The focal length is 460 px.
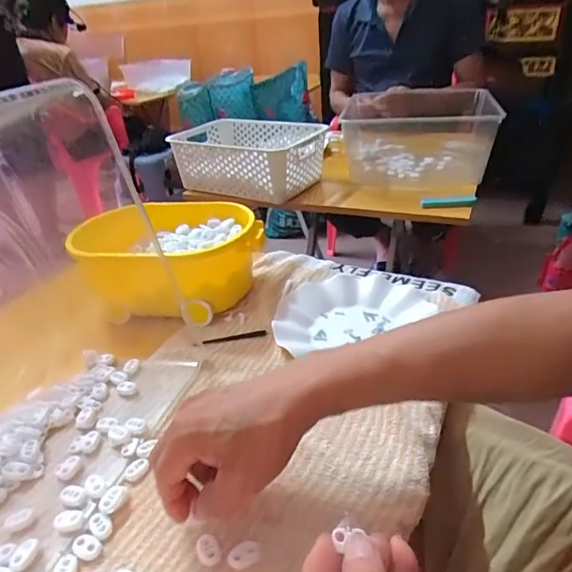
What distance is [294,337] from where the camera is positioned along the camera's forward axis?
516 millimetres

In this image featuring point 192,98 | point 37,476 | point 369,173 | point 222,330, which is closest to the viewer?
point 37,476

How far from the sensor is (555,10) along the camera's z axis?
1.672 m

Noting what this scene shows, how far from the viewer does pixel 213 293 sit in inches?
22.44

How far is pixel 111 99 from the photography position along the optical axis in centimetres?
202.7

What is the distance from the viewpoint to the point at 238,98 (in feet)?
5.805

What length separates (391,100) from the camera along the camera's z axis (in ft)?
4.299

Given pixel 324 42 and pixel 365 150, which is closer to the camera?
pixel 365 150

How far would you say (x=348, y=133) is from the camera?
1.177m

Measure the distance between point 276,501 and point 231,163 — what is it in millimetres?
689

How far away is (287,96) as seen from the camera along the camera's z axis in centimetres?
172.8

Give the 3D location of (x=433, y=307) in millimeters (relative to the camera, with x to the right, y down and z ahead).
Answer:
(174, 26, 543)

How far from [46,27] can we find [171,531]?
208.0 centimetres

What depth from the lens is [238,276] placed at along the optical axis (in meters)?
0.580

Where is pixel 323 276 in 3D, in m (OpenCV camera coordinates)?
(0.053, -0.014, 0.651)

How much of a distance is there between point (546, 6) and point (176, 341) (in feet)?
6.239

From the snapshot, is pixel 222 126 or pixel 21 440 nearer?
pixel 21 440

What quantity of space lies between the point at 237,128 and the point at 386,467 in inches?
35.13

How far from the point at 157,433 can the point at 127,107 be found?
6.956 ft

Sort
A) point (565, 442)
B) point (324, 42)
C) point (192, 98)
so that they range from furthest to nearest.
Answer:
point (192, 98), point (324, 42), point (565, 442)

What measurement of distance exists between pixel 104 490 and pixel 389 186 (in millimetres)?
825

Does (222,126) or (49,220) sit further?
(49,220)

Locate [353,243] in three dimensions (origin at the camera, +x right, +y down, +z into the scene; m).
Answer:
(0.253, -0.162, 1.739)
